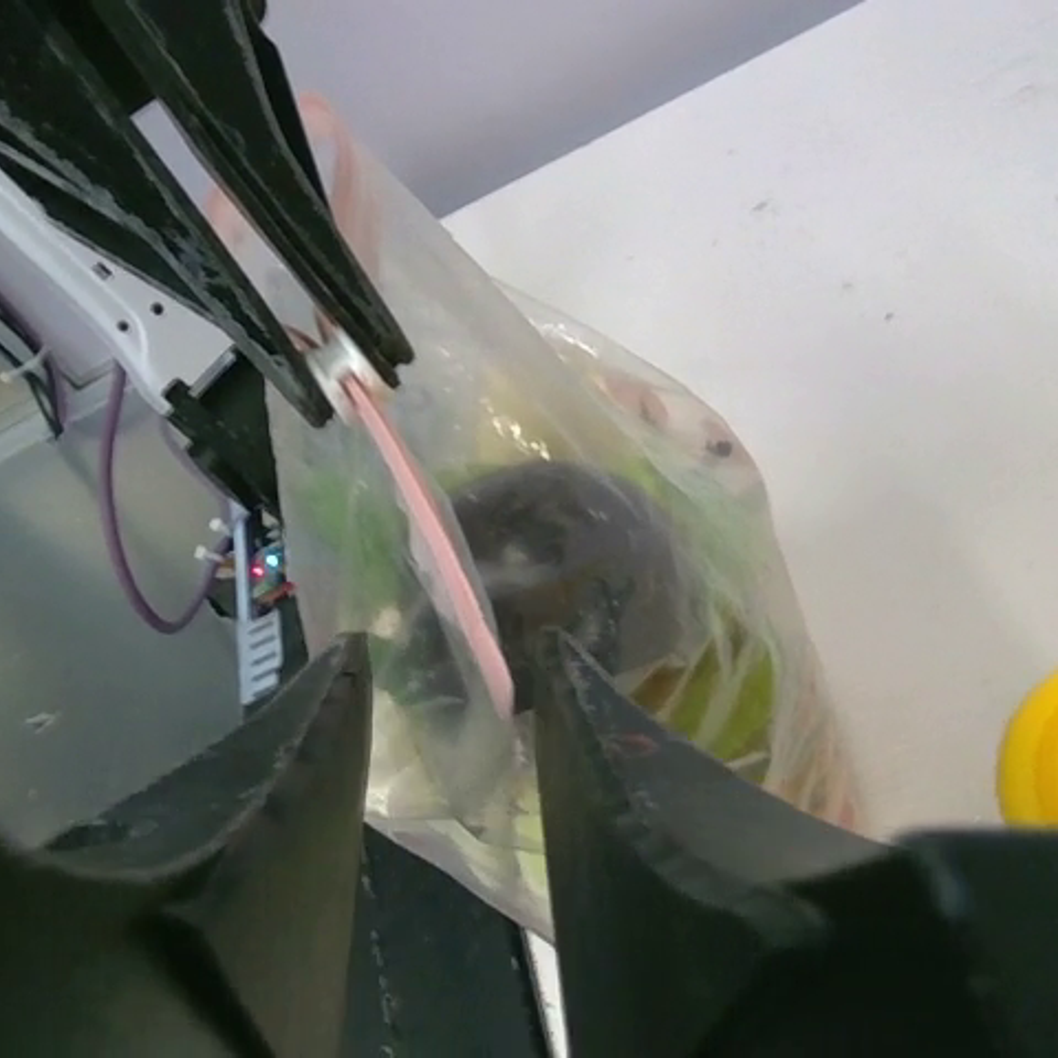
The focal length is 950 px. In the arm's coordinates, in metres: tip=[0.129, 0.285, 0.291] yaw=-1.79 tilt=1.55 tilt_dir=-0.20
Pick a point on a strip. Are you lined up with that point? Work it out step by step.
Strip: at (417, 497)
Where the gripper would land if lowered vertically: (774, 1011)
Gap right in the image ≈ 0.003 m
Gap up in the image ≈ 0.019 m
Image right, in the arm's axes = (cos(yaw), sin(yaw)) = (cos(-1.79), sin(-1.79)) = (-0.217, -0.976)
Image up, in the arm's axes = (-sin(yaw), cos(yaw)) = (0.976, -0.217)
Move = gap right * image right + gap up * image up = 0.003 * (-0.217, -0.976) + 0.019 * (0.976, -0.217) = (0.018, -0.007) m
New position = tip + move = (0.129, 0.285) + (0.018, -0.007) = (0.147, 0.278) m
Distance to move = sqrt(0.018^2 + (-0.007)^2) = 0.019 m
Lined up (within 0.02 m)? 0.019 < 0.02, so yes
